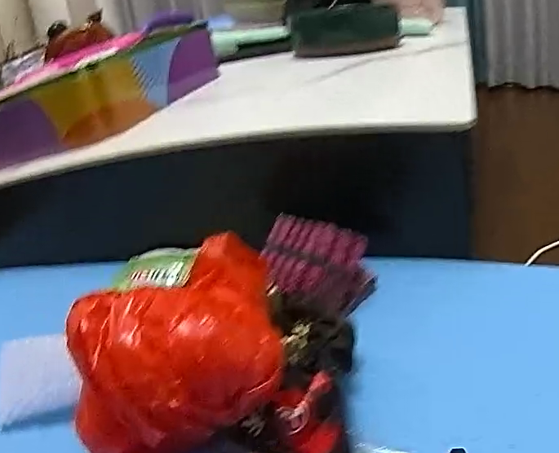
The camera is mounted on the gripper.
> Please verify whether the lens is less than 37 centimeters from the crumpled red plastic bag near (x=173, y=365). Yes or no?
yes
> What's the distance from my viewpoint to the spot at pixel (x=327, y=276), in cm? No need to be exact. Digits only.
30
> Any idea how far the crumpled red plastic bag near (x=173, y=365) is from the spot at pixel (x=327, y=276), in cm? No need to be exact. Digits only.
15
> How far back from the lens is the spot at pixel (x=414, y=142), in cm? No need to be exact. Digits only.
31
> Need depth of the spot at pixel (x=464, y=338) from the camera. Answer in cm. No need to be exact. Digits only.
26
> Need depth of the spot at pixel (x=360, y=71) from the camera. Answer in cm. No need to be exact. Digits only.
49
